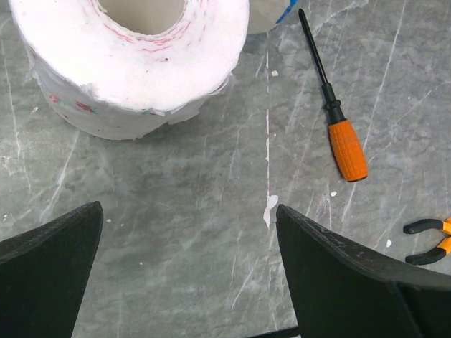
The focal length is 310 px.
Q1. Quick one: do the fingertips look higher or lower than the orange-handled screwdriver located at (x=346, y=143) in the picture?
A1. Lower.

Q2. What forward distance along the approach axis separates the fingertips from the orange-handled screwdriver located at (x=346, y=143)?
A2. Roughly 5.6 inches.

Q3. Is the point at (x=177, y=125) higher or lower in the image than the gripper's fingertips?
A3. Higher.

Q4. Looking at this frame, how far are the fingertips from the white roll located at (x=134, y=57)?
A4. Roughly 2.9 inches.

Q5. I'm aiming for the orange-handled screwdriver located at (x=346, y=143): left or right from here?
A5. Right.

